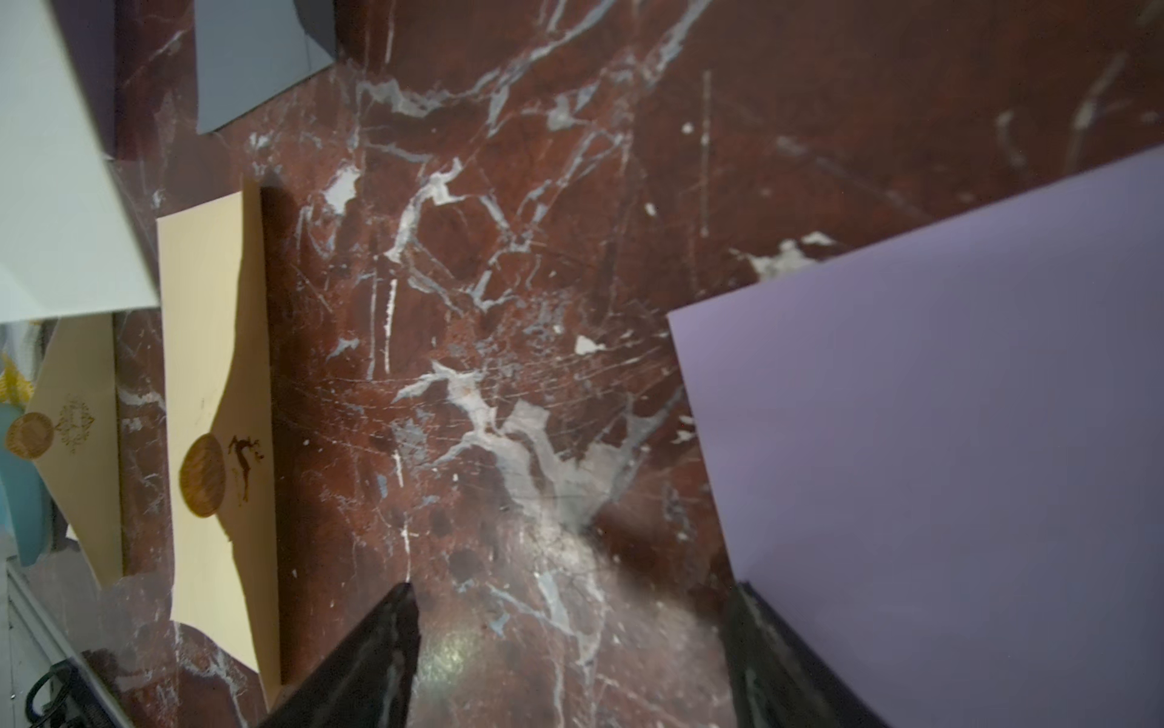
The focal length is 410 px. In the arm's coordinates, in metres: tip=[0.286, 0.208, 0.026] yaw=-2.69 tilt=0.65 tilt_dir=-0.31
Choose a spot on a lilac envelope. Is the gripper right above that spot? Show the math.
Lilac envelope: at (927, 387)
Spot straight below the gripper: (605, 562)
Offset right in the image ≈ 0.067 m
Offset up in the image ≈ 0.048 m
Image right, in the arm's axes = (cos(yaw), sin(yaw)) = (cos(-2.69), sin(-2.69)) = (-0.900, -0.436)
Image up, in the arm's axes = (-sin(yaw), cos(yaw)) = (0.436, -0.900)
Move = offset right × image right + offset up × image up = 0.067 × (-0.900, -0.436) + 0.048 × (0.436, -0.900) = (-0.039, -0.072) m
Target = tip + move = (0.286, 0.208) + (-0.039, -0.072) = (0.247, 0.136) m
Distance to move = √((-0.039)² + (-0.072)²) = 0.082 m
Lined up (within 0.02 m)? 0.082 ≥ 0.02, so no
